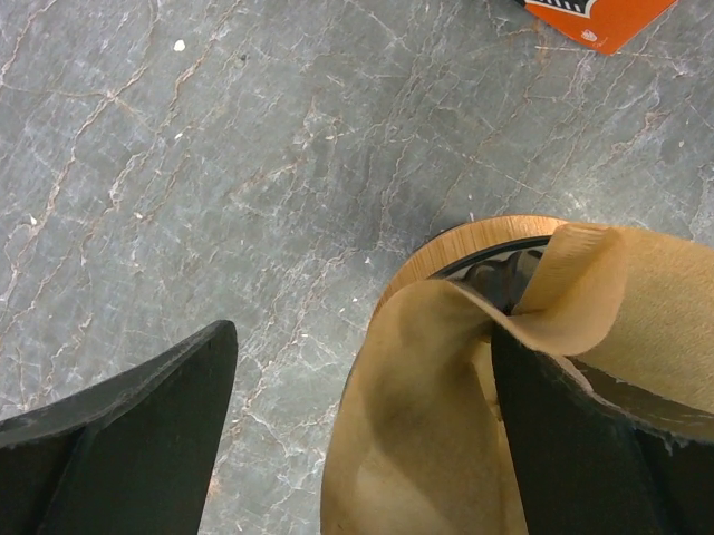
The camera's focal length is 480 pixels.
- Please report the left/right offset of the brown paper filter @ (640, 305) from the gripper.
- 7.3 centimetres to the right, approximately.
